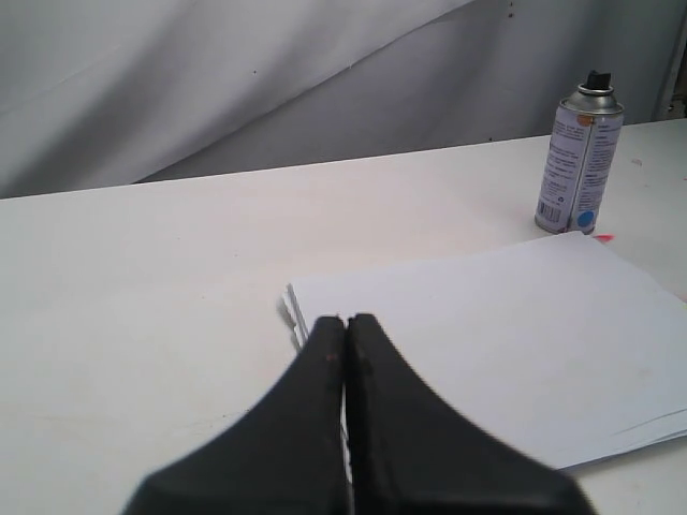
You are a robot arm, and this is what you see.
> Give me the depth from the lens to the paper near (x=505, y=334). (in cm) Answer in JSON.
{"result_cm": 42.0}
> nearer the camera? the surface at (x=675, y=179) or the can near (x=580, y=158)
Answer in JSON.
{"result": "can near (x=580, y=158)"}
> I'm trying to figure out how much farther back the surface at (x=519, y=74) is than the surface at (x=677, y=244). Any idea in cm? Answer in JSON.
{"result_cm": 61.2}
